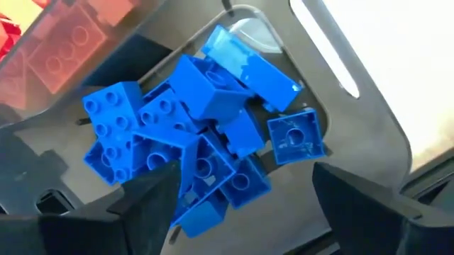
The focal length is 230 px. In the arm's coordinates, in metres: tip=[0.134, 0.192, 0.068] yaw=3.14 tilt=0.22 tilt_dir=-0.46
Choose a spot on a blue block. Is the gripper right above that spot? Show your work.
Blue block: at (295, 134)
Spot straight below the gripper: (257, 141)
Gap right in the image ≈ 0.024 m
Gap up in the image ≈ 0.004 m
Image right, in the arm's axes = (cos(yaw), sin(yaw)) = (cos(3.14), sin(3.14)) = (-1.000, 0.002)
Image up, in the arm's axes = (-sin(yaw), cos(yaw)) = (-0.002, -1.000)
Move = gap right · image right + gap up · image up = 0.024 · (-1.000, 0.002) + 0.004 · (-0.002, -1.000) = (-0.024, -0.004) m
Target = tip + move = (0.134, 0.192) + (-0.024, -0.004) = (0.110, 0.188) m
Distance to move = √((-0.024)² + (-0.004)²) = 0.024 m
Lined up (within 0.02 m)? 0.024 ≥ 0.02, so no
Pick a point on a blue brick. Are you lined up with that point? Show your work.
Blue brick: at (242, 130)
Spot straight below the gripper: (257, 141)
Gap right in the image ≈ -0.010 m
Gap up in the image ≈ 0.007 m
Image right, in the arm's axes = (cos(yaw), sin(yaw)) = (cos(3.14), sin(3.14)) = (-1.000, 0.002)
Image up, in the arm's axes = (-sin(yaw), cos(yaw)) = (-0.002, -1.000)
Move = gap right · image right + gap up · image up = -0.010 · (-1.000, 0.002) + 0.007 · (-0.002, -1.000) = (0.010, -0.007) m
Target = tip + move = (0.134, 0.192) + (0.010, -0.007) = (0.144, 0.185) m
Distance to move = √(0.010² + (-0.007)²) = 0.012 m
Lined up (within 0.02 m)? 0.012 < 0.02, so yes
